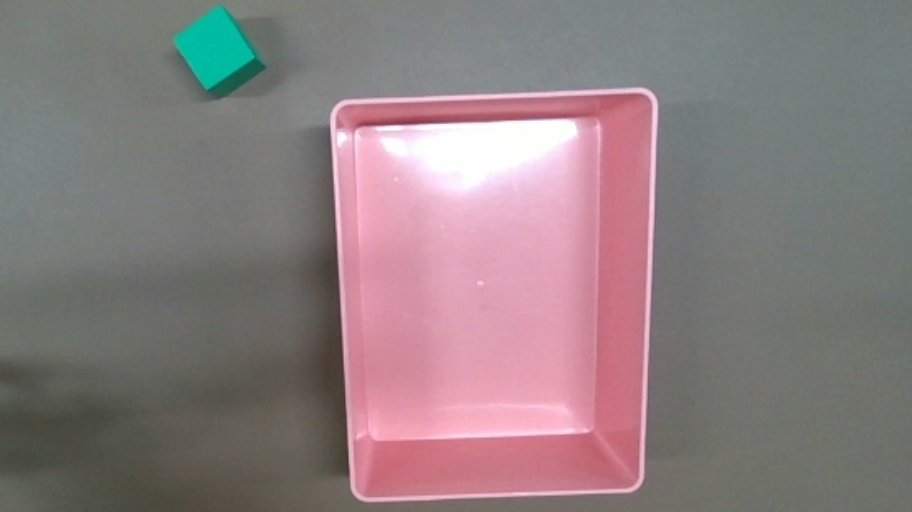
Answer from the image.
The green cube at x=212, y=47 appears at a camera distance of 51.0 cm.
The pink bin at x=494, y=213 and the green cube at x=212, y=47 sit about 27.7 cm from each other.
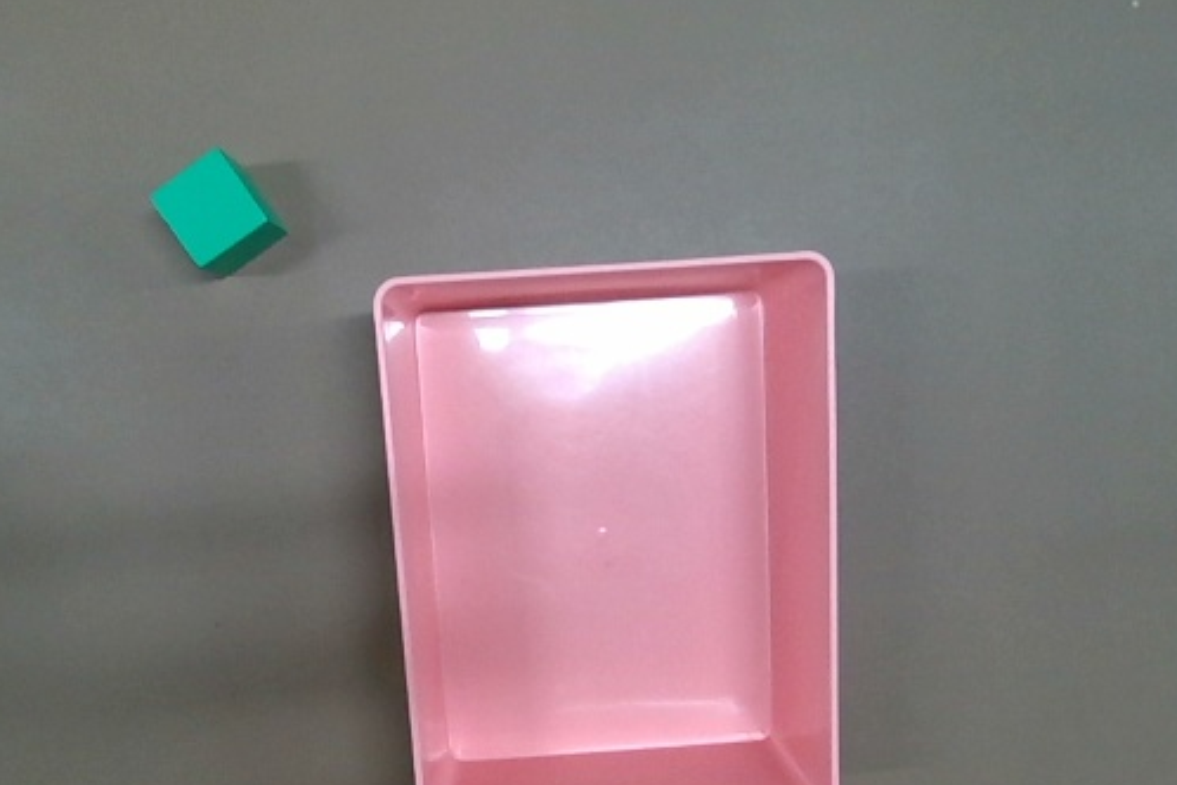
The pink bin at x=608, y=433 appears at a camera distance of 58.5 cm.
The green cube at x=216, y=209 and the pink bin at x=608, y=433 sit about 26.7 cm from each other.
